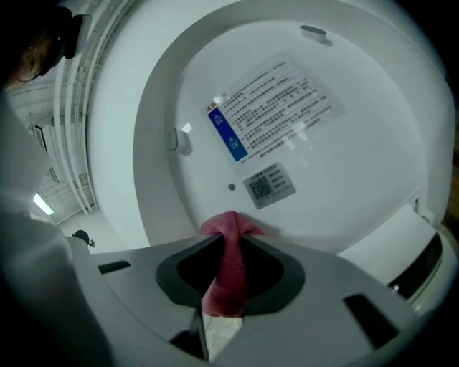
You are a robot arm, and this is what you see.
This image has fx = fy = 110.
- How wide does the hand have to open to take the printed label @ column 271, row 185? I need it in centimeters.
= 4.8
